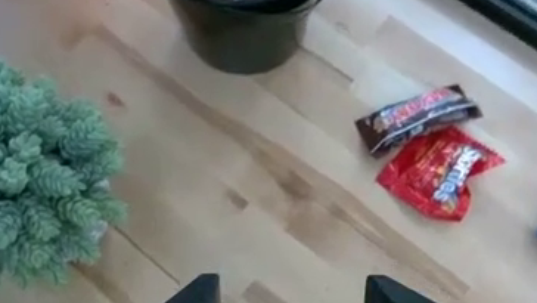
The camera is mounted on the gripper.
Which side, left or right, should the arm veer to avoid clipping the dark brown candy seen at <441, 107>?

left

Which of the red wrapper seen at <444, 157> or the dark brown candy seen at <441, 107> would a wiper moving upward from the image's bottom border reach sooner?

the red wrapper

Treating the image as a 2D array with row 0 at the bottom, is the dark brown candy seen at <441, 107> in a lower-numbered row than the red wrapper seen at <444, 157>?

no

